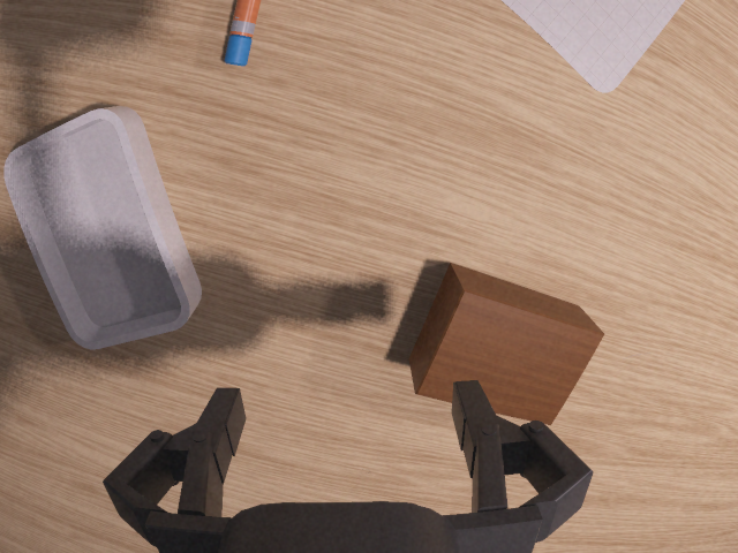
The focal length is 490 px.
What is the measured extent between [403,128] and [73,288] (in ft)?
0.623

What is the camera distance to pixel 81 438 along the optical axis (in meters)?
0.276

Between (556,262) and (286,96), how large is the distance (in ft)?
0.504

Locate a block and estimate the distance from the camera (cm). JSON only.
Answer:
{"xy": [503, 345], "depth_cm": 21.5}

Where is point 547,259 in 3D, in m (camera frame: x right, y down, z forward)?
(0.090, -0.008, 0.236)

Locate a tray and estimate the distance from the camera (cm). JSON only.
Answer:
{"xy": [103, 229], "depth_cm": 22.1}

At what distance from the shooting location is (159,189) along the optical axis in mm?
212

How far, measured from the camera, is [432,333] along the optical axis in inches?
8.94

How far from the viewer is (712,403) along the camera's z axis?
280 millimetres

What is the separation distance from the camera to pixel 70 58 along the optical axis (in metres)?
0.191

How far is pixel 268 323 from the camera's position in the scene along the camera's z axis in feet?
0.806

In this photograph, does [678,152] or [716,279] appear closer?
[678,152]

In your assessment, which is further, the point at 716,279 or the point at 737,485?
the point at 737,485

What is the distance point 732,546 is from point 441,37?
55.4 centimetres

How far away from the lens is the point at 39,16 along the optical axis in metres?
0.181

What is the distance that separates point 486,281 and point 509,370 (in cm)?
4.3

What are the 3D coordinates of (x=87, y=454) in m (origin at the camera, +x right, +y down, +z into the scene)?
(-0.193, 0.122, 0.282)

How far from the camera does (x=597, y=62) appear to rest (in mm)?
199
